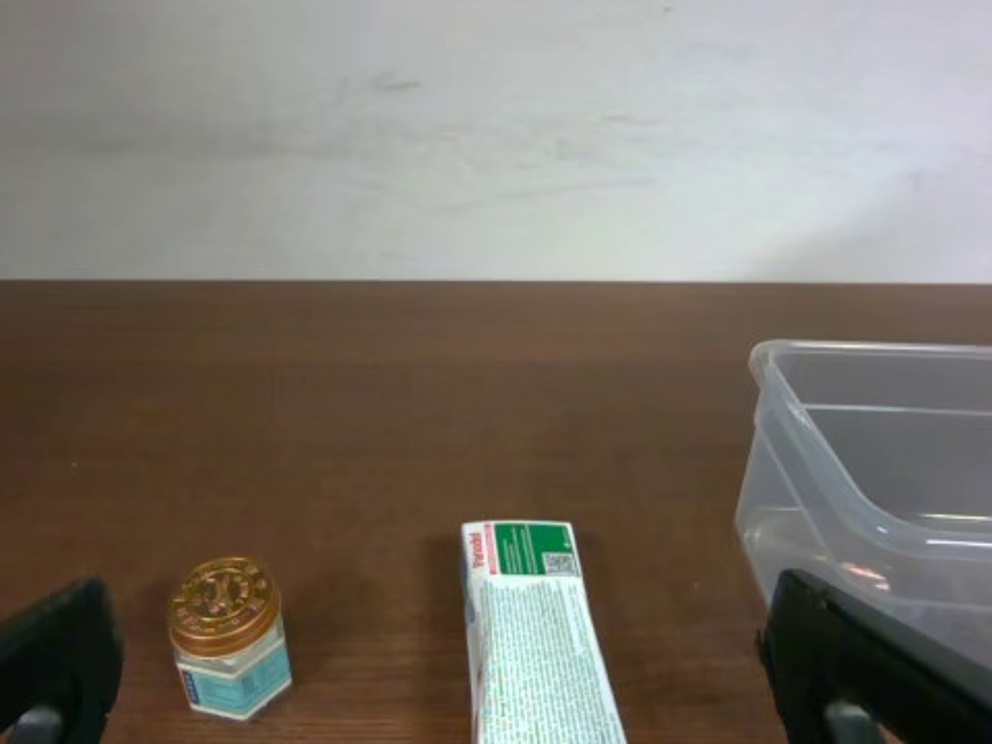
Would a sideways shift to the camera's right take the gripper away from or toward the jar? Away from
If the image gets a direction arrow showing which way the gripper must move to reach the jar, does it point right or left? Left
Moving the container @ 926,488 away from the photo's centre by pulling: which side is the puller on, right or left? Right
